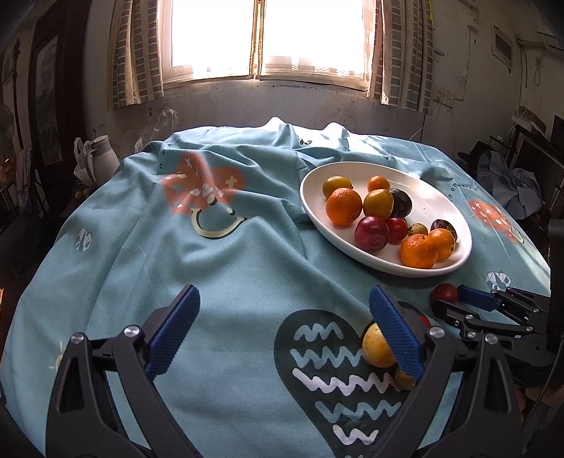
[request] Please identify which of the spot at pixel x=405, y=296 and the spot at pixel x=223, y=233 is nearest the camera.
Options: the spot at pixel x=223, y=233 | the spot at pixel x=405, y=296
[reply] the spot at pixel x=405, y=296
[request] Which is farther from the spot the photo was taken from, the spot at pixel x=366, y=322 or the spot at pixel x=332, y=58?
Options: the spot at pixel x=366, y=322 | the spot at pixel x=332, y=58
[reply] the spot at pixel x=332, y=58
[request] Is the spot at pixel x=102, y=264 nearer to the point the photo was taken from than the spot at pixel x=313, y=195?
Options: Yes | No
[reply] Yes
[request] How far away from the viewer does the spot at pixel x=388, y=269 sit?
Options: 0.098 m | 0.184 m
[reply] 0.184 m
